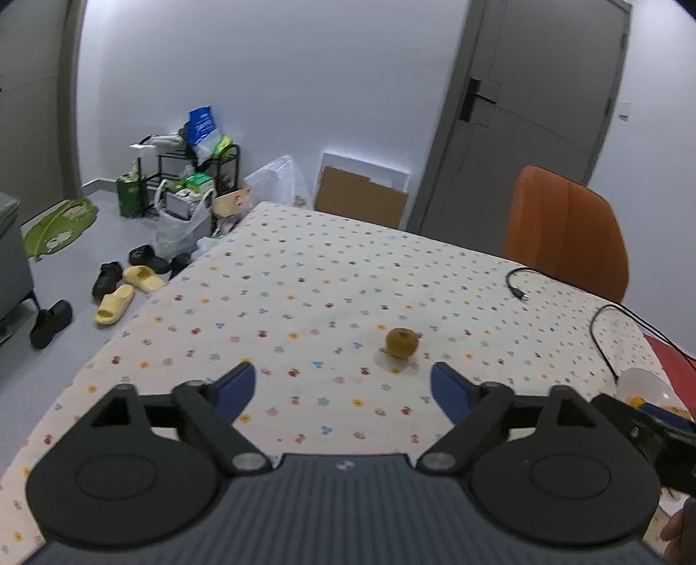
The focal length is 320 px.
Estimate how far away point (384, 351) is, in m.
0.275
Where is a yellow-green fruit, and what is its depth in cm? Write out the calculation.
Position in the image: (402, 340)
Edge pixels: (386, 343), (418, 343)
Apparent size = 418 − 386 = 32 px
Actual size ≈ 2.7 cm
Depth = focal length × actual size ÷ apparent size = 320 × 2.7 ÷ 32 = 27.0 cm
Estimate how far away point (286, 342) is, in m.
0.262
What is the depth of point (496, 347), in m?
0.305
